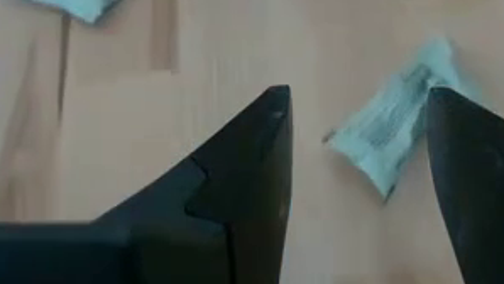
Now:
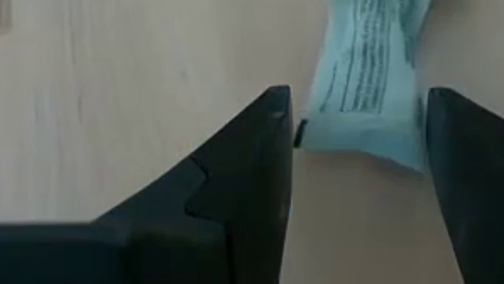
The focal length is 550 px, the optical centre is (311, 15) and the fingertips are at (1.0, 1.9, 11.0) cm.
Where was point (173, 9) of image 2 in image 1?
[286, 65]
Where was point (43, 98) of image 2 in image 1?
[196, 115]
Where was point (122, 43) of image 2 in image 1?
[251, 84]
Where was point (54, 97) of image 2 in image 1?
[204, 115]
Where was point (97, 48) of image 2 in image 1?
[234, 86]
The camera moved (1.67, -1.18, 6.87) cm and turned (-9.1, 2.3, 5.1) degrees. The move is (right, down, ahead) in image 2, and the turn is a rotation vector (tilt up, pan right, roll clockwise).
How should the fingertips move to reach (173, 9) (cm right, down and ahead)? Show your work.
In image 1: (286, 65)
Lens distortion: small
Corrected for the turn = (286, 65) rotated by (9.1, -2.3, -5.1) degrees = (265, -19)
Disparity in x = 265 - 173 = 92 px
Pixels from centre = 265 - 311 = -46 px
Depth = (focal length × move right - pixels from centre × move ahead) / disparity = (550 × 1.67 - (-46) × 6.87) / 92 = (918.5 - (-316.02)) / 92 = 1234.52 / 92 = 13.4 cm
Right of the camera = (x - centre x) × depth / focal length = (173 - 311) × 13.4 / 550 = -3.4 cm
Down from the camera = (y - centre y) × depth / focal length = (9 - 15) × 13.4 / 550 = -0.1 cm
From the fingertips = (right, down, depth) - fingertips = (-3.4, -0.1, 13.4) - (1.0, 1.9, 11.0) = (-4.4, -2.0, 2.4) cm
Would closing now pinch that exact spot? no
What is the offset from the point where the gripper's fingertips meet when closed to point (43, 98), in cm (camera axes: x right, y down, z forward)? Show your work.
In image 1: (196, 115)
Lens distortion: small
Corrected for the turn = (196, 115) rotated by (9.1, -2.3, -5.1) degrees = (180, 38)
Disparity in x = 180 - 43 = 137 px
Pixels from centre = 180 - 311 = -131 px
Depth = (focal length × move right - pixels from centre × move ahead) / disparity = (550 × 1.67 - (-131) × 6.87) / 137 = (918.5 - (-899.97)) / 137 = 1818.47 / 137 = 13.3 cm
Right of the camera = (x - centre x) × depth / focal length = (43 - 311) × 13.3 / 550 = -6.5 cm
Down from the camera = (y - centre y) × depth / focal length = (98 - 15) × 13.3 / 550 = 2.0 cm
From the fingertips = (right, down, depth) - fingertips = (-6.5, 2.0, 13.3) - (1.0, 1.9, 11.0) = (-7.5, 0.1, 2.3) cm
Would closing now pinch that exact spot? no
